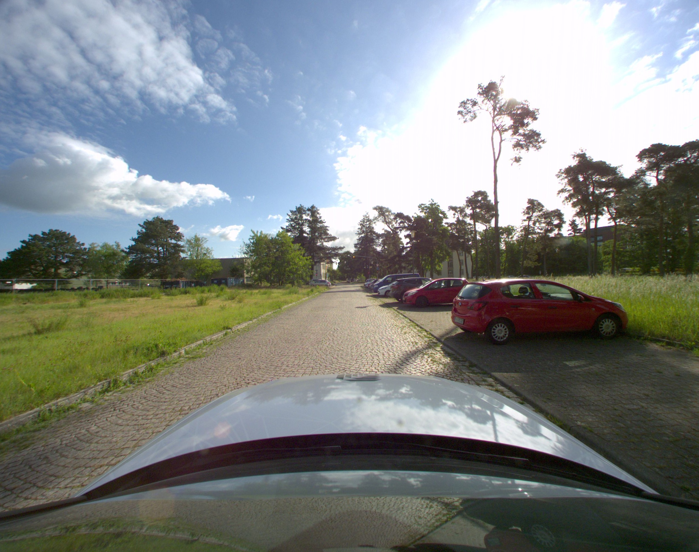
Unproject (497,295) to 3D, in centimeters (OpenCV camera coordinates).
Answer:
(336, 48, 615)

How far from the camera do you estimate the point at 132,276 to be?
6298cm

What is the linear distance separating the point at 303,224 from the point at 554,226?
198 ft

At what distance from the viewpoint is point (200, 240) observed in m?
72.1

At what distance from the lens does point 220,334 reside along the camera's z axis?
7.68m

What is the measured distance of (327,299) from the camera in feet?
68.3

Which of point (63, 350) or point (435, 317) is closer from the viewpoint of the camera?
point (63, 350)

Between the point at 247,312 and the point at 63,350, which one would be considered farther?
the point at 247,312

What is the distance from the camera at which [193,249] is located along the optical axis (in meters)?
67.9

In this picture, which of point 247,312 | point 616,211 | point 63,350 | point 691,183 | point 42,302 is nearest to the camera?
point 63,350

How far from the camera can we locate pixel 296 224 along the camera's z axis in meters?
65.4

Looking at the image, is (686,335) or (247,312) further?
(247,312)

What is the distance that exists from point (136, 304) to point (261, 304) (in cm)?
1058

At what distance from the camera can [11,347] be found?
20.0ft

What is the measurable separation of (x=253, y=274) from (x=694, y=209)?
6887 cm

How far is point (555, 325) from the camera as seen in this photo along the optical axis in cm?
603

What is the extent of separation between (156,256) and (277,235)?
41553 millimetres

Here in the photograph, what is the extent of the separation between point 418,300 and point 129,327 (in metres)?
11.7

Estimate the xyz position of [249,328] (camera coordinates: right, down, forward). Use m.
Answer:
(-3.66, 1.84, 9.09)

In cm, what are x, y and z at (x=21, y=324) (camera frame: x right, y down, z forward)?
(-1278, 192, 1003)

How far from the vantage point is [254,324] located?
996 cm

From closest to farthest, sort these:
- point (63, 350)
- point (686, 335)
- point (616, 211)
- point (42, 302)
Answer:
point (686, 335)
point (63, 350)
point (42, 302)
point (616, 211)

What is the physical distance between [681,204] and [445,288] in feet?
184
